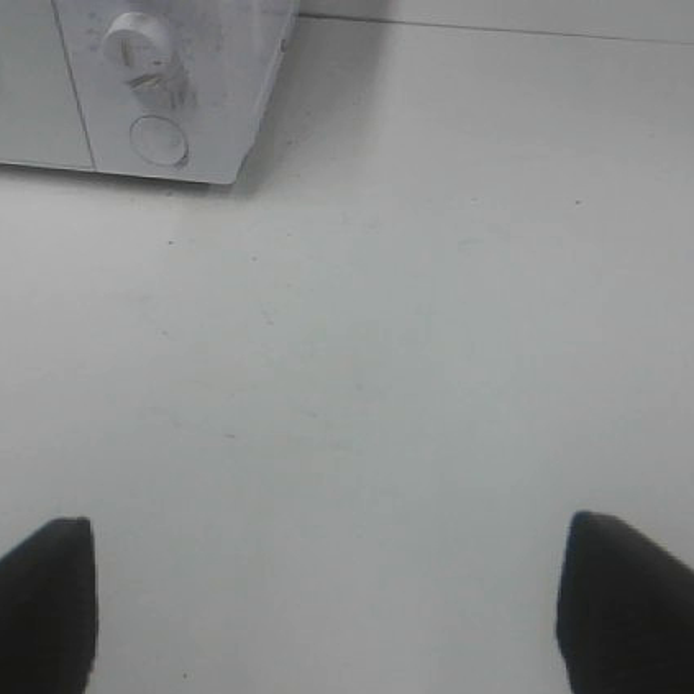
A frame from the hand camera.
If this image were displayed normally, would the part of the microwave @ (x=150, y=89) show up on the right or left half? Left.
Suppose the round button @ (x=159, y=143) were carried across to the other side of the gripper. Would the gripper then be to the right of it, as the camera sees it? No.
